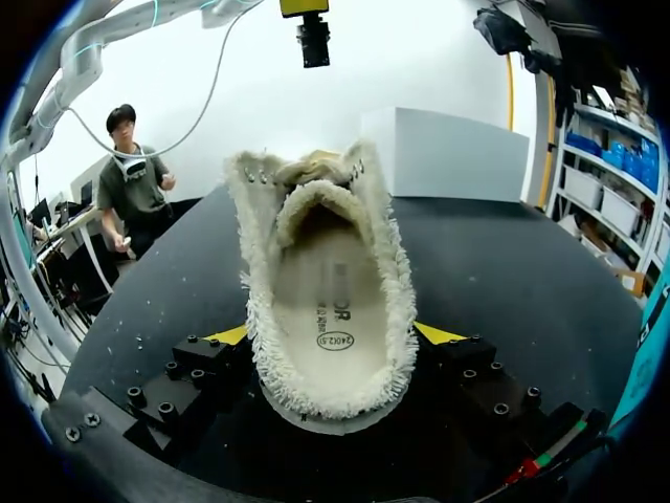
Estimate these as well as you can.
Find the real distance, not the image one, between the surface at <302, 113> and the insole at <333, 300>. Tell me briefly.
approx 144.3cm

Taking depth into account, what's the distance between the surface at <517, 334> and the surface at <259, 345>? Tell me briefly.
About 15.8cm, straight-line.

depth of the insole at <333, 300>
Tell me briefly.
About 11.9cm.

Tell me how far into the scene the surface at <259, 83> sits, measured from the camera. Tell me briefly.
That's 107.0cm.

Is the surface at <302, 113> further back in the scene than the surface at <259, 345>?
Yes

